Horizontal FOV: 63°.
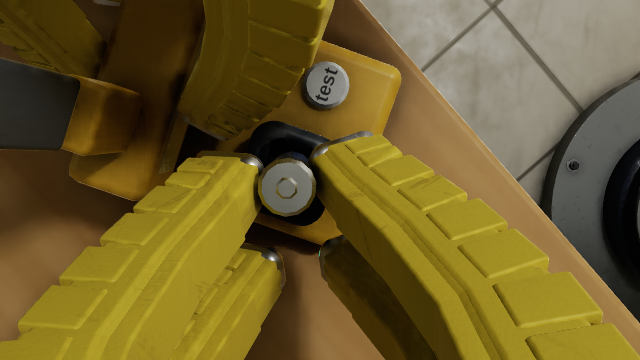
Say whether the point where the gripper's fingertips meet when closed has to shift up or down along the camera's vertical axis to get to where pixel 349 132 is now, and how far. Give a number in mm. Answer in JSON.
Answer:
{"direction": "up", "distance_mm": 28}

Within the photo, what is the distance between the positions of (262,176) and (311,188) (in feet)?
0.040

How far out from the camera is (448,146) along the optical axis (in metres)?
0.205

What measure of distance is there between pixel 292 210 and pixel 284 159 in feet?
0.041

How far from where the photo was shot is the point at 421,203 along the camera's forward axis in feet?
0.345

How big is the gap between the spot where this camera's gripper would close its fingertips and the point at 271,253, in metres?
0.012

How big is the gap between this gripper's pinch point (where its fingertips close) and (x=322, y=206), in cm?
2.3

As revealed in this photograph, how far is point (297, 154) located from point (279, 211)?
0.035 metres

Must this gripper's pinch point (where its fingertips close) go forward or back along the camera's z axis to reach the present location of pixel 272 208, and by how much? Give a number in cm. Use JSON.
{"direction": "back", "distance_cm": 2.0}

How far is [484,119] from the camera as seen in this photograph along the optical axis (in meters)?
1.061

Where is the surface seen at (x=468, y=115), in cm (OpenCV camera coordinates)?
(30.1, -13.1, 106.0)

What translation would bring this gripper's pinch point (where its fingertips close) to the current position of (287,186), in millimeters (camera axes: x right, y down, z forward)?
(-1, -9, -22)

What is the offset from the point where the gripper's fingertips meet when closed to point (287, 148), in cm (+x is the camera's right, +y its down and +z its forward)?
(-0.4, -2.2, 3.2)

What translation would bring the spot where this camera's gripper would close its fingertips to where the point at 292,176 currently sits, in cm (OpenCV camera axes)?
(0.0, -1.2, -2.1)

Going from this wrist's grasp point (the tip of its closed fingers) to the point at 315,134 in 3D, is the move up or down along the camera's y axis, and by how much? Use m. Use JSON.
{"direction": "up", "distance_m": 0.025}

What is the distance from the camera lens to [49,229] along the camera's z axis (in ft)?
0.679

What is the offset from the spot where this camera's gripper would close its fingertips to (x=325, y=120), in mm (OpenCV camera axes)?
(9, -32, 38)

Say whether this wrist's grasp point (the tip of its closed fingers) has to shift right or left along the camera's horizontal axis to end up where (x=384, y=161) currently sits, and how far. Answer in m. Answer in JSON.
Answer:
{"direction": "right", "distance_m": 0.022}

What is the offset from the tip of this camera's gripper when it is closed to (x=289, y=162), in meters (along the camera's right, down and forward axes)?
(0.000, -0.015, -0.021)

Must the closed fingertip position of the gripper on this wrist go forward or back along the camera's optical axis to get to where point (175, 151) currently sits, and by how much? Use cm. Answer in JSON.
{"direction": "forward", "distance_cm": 2.6}
